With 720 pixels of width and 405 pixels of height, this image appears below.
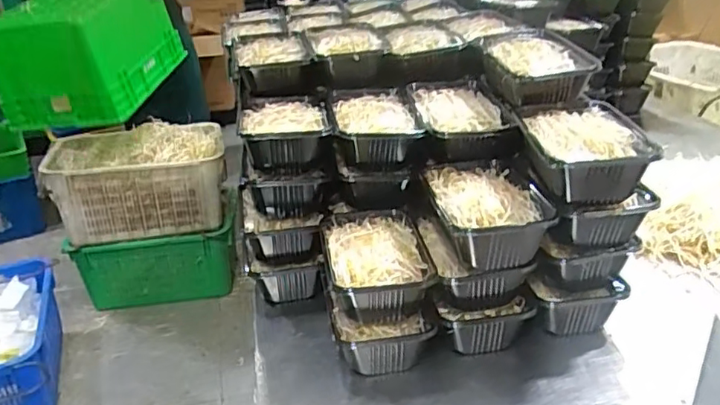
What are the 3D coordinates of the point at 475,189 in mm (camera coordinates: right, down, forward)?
(136, -15, 683)

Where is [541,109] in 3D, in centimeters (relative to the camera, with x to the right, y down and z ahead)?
(23.1, -11.9, 74.0)

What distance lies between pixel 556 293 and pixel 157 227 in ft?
5.782

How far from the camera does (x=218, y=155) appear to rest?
208.0 cm

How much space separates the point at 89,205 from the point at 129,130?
0.355 m

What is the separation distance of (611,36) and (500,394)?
101.3 cm

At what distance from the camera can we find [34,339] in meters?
1.718

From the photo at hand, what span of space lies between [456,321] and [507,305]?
0.069 meters

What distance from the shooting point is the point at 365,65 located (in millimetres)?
882

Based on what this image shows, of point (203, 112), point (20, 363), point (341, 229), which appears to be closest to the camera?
point (341, 229)

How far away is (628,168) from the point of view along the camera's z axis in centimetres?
60.8

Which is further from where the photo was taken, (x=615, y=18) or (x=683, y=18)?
(x=683, y=18)

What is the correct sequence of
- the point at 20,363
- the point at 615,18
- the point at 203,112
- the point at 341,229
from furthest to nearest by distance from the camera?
the point at 203,112
the point at 20,363
the point at 615,18
the point at 341,229

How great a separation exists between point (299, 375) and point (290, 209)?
0.229 metres

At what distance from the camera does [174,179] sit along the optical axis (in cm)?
206.4

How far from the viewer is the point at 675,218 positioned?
892 mm

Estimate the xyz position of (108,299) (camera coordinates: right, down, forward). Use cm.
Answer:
(-98.6, 38.1, 228.3)

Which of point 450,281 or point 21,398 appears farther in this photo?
point 21,398

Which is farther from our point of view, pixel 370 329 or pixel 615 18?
pixel 615 18

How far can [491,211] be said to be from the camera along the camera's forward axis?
635 millimetres

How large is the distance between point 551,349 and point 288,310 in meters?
0.358

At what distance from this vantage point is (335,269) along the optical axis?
675 millimetres

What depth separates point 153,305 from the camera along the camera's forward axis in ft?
7.444
